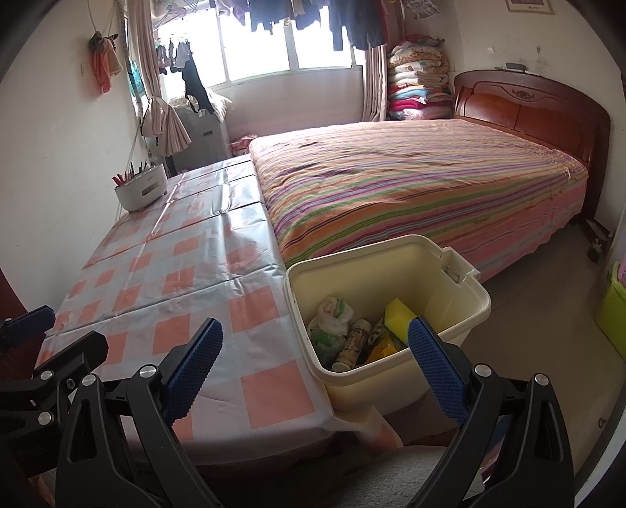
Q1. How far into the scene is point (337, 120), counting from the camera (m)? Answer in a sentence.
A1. In this image, the depth of point (337, 120) is roughly 2.61 m.

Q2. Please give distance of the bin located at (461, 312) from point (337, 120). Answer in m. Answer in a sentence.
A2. From the bin located at (461, 312) to point (337, 120) it is 2.92 m.

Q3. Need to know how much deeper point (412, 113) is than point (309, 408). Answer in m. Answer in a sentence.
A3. The distance from the camera to point (412, 113) minus the distance to point (309, 408) comes out to 1.91 m.

